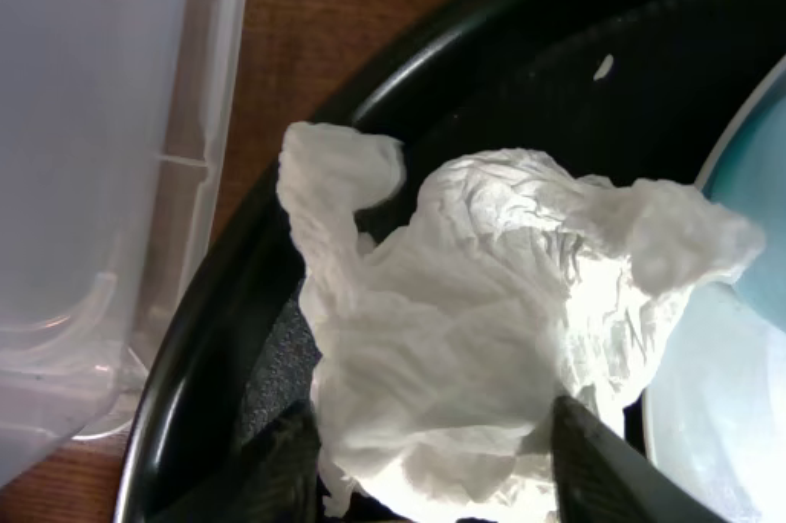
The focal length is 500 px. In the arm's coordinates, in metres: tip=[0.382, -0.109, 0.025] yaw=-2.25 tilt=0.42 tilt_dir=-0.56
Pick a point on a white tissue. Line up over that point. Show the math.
White tissue: at (509, 306)
Going straight down, the gripper lands at: (433, 424)
Offset right in the image ≈ 0.014 m
Offset up in the image ≈ 0.024 m
Image right, in the arm's axes = (cos(yaw), sin(yaw)) = (cos(-2.25), sin(-2.25)) = (-0.628, -0.778)
Image up, in the arm's axes = (-sin(yaw), cos(yaw)) = (0.778, -0.628)
Move = offset right * image right + offset up * image up = 0.014 * (-0.628, -0.778) + 0.024 * (0.778, -0.628) = (0.010, -0.026) m
New position = tip + move = (0.382, -0.109) + (0.010, -0.026) = (0.392, -0.135) m
Length of the move = sqrt(0.010^2 + (-0.026)^2) = 0.028 m
Lined up before moving (within 0.02 m)? 0.028 >= 0.02, so no
